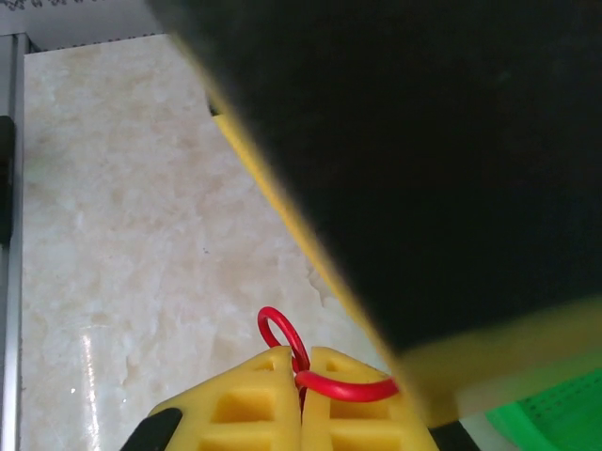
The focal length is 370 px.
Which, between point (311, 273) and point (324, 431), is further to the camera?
point (311, 273)

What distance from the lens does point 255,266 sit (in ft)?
1.241

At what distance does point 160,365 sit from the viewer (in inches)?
12.60

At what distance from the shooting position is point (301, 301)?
1.180 ft

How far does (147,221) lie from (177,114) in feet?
0.583

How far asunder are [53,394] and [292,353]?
1.034 feet

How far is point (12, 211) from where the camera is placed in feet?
1.316

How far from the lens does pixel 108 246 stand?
0.383m

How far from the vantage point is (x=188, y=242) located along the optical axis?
1.278 feet

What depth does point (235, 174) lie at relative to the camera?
445 millimetres

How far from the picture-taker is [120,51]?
57.9 centimetres

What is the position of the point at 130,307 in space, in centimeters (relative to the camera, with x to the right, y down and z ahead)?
(-16.1, 7.4, 34.7)

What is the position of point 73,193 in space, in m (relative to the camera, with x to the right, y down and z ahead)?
(-0.260, -0.042, 0.419)

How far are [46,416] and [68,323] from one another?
0.077 metres

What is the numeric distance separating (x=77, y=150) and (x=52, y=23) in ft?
0.998

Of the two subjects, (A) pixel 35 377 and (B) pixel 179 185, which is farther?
(B) pixel 179 185

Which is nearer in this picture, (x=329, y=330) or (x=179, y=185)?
(x=329, y=330)
